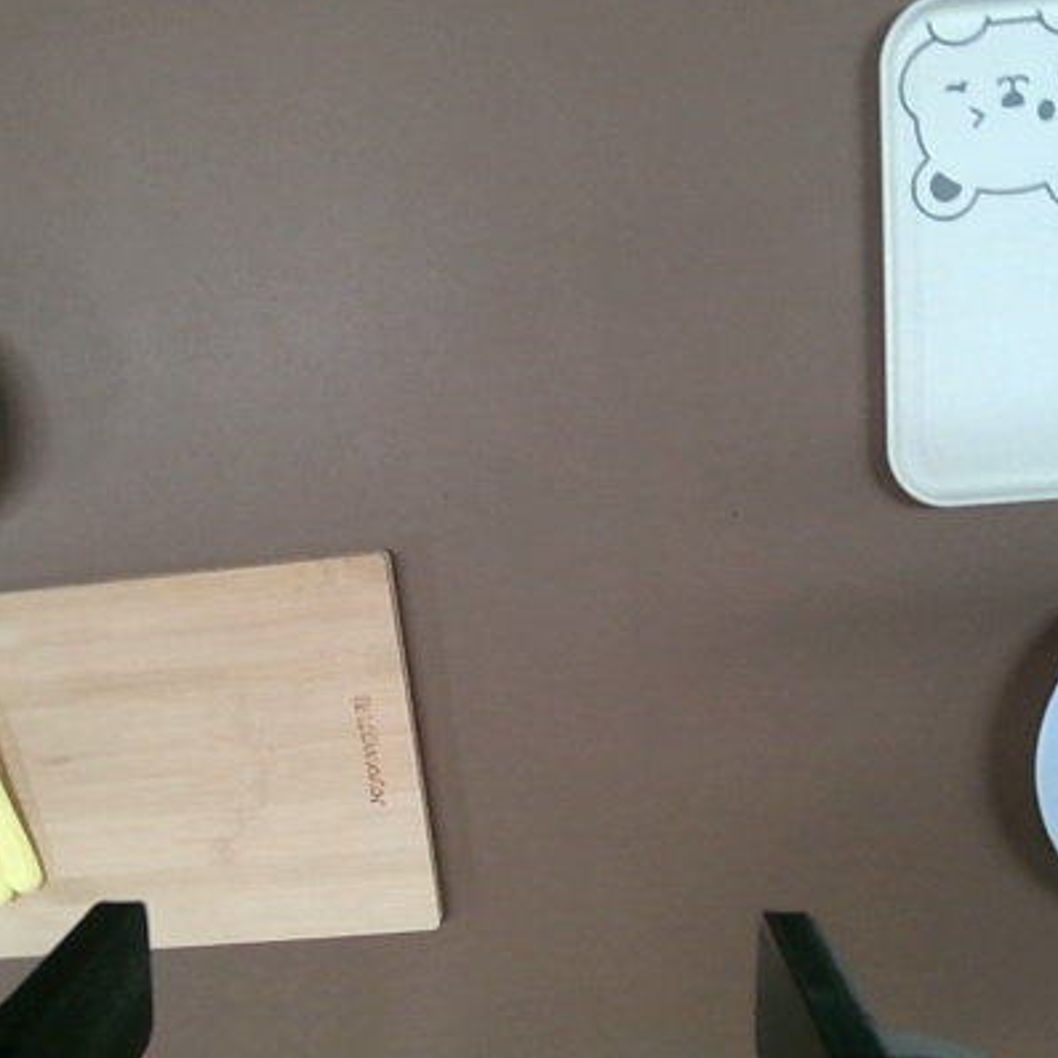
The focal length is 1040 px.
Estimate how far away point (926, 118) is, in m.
0.54
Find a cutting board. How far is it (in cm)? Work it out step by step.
Pixel: (206, 739)
Endpoints: (131, 582), (170, 945)
Apparent size = √((170 − 131)² + (945 − 582)²) = 365 px
Physical size ≈ 23.5 cm
Depth = focal length × physical size ÷ apparent size = 1040 × 23.5 ÷ 365 = 67.0 cm
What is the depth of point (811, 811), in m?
0.62
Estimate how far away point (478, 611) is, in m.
0.61
